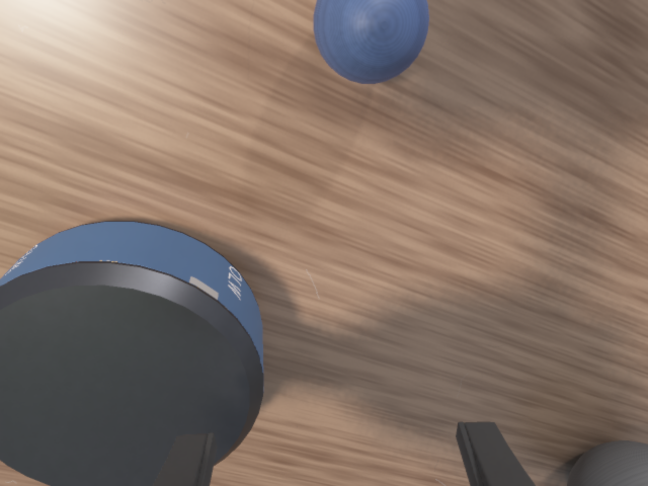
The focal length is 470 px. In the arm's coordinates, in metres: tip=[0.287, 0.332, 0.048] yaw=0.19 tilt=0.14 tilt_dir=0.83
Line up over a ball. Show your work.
Ball: at (370, 36)
Going straight down, the gripper lands at: (307, 287)
Error right in the image ≈ 0.016 m
Error up in the image ≈ 0.080 m
Image right, in the arm's axes = (cos(yaw), sin(yaw)) = (cos(0.19), sin(0.19)) = (0.982, 0.189)
Image up, in the arm's axes = (-sin(yaw), cos(yaw)) = (-0.189, 0.982)
Move = error right * image right + error up * image up = 0.016 * (0.982, 0.189) + 0.080 * (-0.189, 0.982) = (0.001, 0.082) m
New position = tip + move = (0.287, 0.332) + (0.001, 0.082) = (0.288, 0.414) m
Distance to move = sqrt(0.001^2 + 0.082^2) = 0.082 m
Lined up to begin with (within 0.02 m)? 0.082 >= 0.02, so no
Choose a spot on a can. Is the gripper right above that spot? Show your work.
Can: at (124, 353)
Going straight down, the gripper lands at: (307, 287)
Error right in the image ≈ -0.053 m
Error up in the image ≈ 0.007 m (as if seen from straight overhead; perspective puts the point's pixel below the landing spot)
Image right, in the arm's axes = (cos(yaw), sin(yaw)) = (cos(0.19), sin(0.19)) = (0.982, 0.189)
Image up, in the arm's axes = (-sin(yaw), cos(yaw)) = (-0.189, 0.982)
Move = error right * image right + error up * image up = -0.053 * (0.982, 0.189) + 0.007 * (-0.189, 0.982) = (-0.053, -0.003) m
New position = tip + move = (0.287, 0.332) + (-0.053, -0.003) = (0.234, 0.329) m
Distance to move = sqrt((-0.053)^2 + (-0.003)^2) = 0.053 m
Lined up (within 0.02 m)? 0.053 >= 0.02, so no
